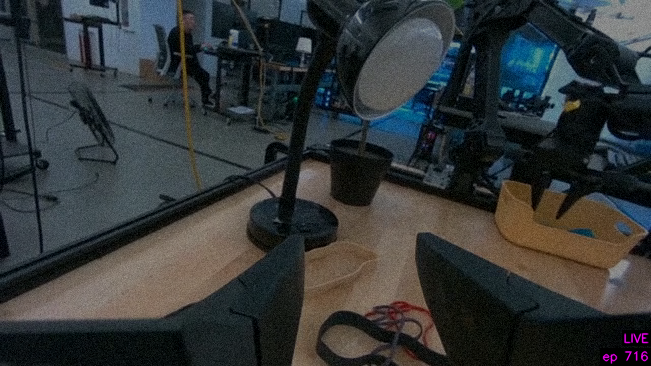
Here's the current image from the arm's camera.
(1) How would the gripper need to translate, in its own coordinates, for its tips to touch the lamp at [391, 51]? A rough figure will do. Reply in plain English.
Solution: Roughly 44 millimeters to the right, 68 millimeters up and 215 millimeters forward.
